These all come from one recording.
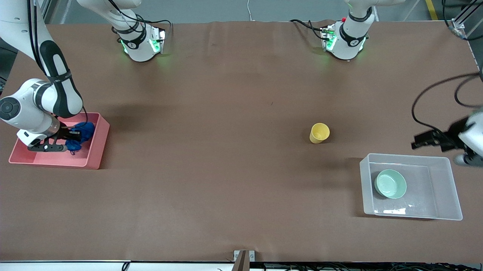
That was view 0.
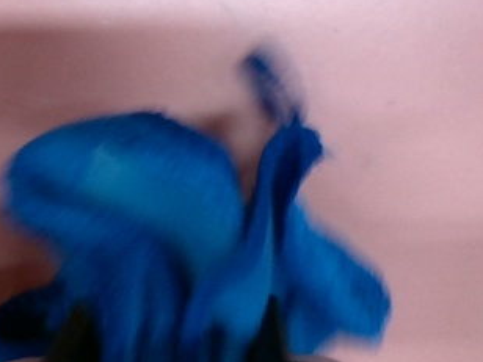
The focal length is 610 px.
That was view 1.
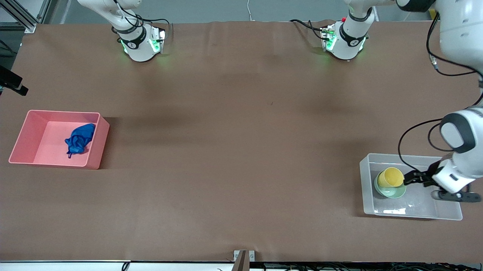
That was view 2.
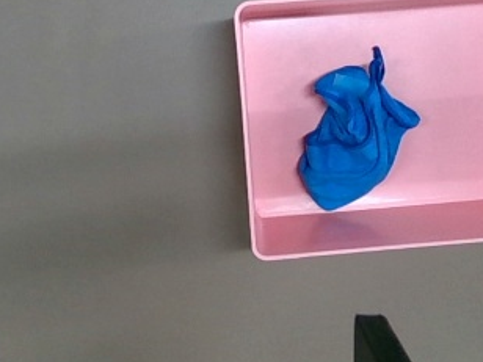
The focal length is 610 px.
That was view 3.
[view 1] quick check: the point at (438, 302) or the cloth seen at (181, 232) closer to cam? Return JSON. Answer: {"answer": "cloth seen at (181, 232)"}
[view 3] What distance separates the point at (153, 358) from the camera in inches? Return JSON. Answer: {"answer_in": 27.9}
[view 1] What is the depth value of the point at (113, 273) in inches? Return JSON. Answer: {"answer_in": 5.5}
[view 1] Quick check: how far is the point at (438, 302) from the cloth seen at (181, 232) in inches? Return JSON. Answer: {"answer_in": 4.3}
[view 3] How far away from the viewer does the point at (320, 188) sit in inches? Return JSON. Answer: {"answer_in": 25.5}
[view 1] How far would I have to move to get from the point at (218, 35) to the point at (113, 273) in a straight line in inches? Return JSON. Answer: {"answer_in": 2.9}
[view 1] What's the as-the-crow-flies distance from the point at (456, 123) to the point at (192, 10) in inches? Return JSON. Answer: {"answer_in": 3.5}
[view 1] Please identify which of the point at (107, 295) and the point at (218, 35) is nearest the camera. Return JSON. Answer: {"answer": "point at (107, 295)"}
